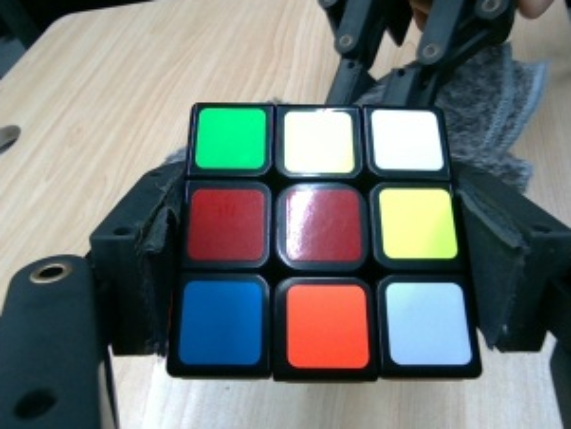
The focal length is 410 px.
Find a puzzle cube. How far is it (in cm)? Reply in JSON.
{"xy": [323, 240], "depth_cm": 8.4}
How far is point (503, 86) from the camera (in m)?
0.166
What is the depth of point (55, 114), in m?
0.420
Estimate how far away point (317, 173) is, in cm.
8.9
